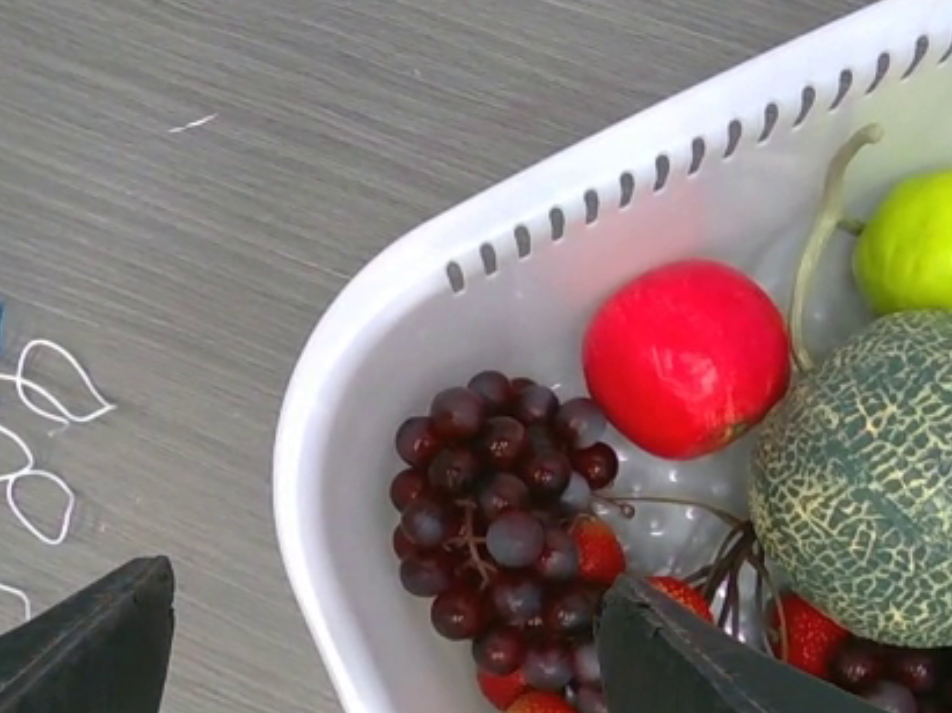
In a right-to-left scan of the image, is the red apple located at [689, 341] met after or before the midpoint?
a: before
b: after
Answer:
a
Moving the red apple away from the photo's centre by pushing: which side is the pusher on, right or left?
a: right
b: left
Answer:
b
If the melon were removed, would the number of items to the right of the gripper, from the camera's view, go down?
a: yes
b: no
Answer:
a
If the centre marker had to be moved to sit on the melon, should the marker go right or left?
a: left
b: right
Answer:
b
